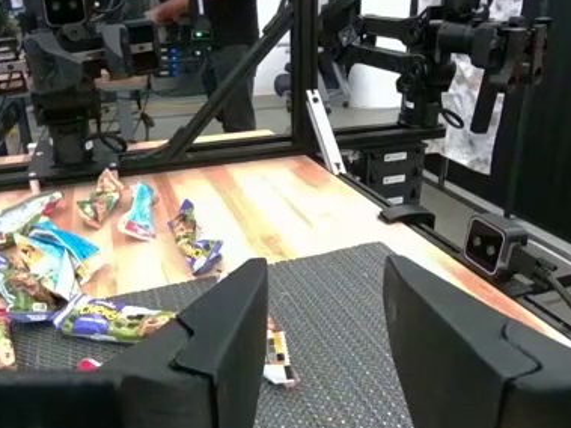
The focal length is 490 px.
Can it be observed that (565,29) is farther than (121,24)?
Yes

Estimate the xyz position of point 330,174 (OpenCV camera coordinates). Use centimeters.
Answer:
(6.8, -6.1, 73.4)

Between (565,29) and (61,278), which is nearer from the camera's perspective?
(61,278)

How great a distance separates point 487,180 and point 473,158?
144mm

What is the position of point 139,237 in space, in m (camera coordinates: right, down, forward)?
(-0.159, 0.025, 0.533)

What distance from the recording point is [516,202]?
8.286 feet

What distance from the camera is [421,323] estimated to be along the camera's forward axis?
8.5cm

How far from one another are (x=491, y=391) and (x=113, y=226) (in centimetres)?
55.6

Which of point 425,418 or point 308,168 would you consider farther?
point 308,168

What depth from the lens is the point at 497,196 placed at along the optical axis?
2659 millimetres

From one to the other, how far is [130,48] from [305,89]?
1.015 feet

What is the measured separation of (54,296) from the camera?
406mm

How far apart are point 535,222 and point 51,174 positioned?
2.361 metres

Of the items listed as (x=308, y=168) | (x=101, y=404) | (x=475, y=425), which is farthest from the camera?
(x=308, y=168)

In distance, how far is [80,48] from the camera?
53.6 centimetres

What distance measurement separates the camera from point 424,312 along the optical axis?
0.083 m

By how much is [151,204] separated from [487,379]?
0.551 m

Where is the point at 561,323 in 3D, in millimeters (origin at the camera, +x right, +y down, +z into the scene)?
(219, 87, 389)

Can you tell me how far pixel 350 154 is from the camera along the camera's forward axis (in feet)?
2.797

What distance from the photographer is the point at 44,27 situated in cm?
52.0

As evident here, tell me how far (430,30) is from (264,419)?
723 millimetres

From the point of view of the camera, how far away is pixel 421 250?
1.662ft

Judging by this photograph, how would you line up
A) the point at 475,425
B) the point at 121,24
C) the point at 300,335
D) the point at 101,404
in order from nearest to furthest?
the point at 101,404
the point at 475,425
the point at 300,335
the point at 121,24
